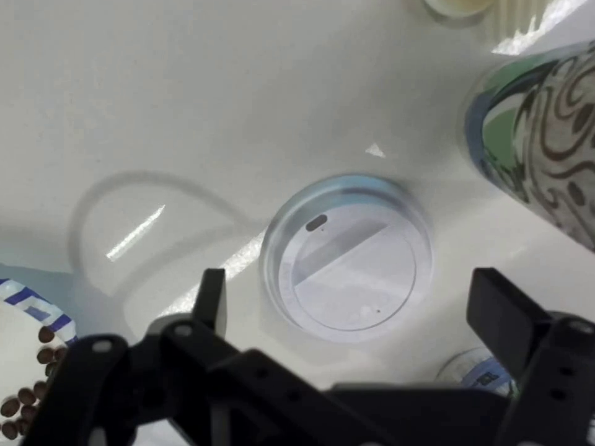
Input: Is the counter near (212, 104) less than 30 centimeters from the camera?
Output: yes
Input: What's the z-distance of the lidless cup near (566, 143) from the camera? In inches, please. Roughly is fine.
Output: 5
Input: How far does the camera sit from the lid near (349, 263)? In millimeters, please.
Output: 243
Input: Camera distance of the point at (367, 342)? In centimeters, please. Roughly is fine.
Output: 26
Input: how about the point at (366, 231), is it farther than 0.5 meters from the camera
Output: no
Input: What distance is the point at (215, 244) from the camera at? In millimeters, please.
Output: 232
